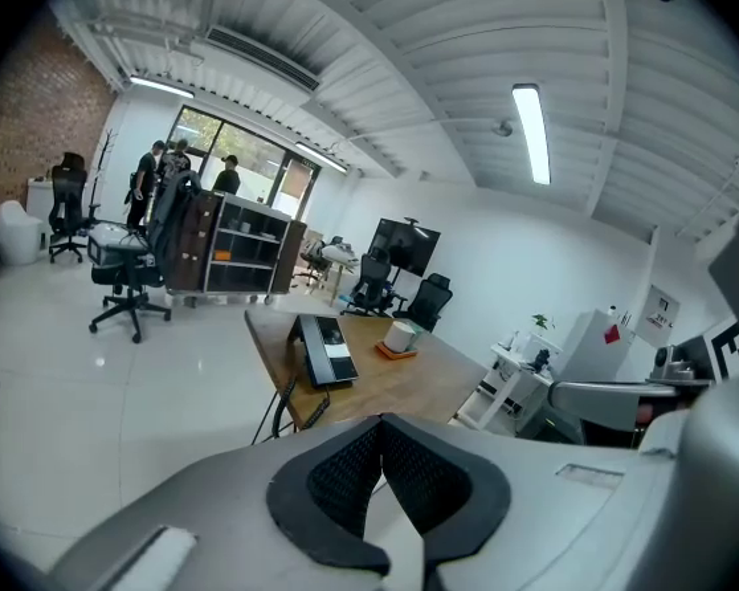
In the real scene, point (192, 306) and point (427, 211) are separated by 323 cm, point to point.
The direct distance between point (472, 329) and point (429, 225) works out to 164 cm.
The camera is separated from point (356, 186) by 430 cm.
Seen from the camera, point (472, 329) lies at a depth of 228 cm.
The real-world distance between point (356, 186) and point (435, 410) is approximately 479 cm.
The estimated depth of point (274, 159) from the camera is 348 cm.
From the viewpoint of this photo, point (435, 410) is 45 cm away.
Out of point (427, 211) and point (192, 306), the one further from the camera is point (427, 211).
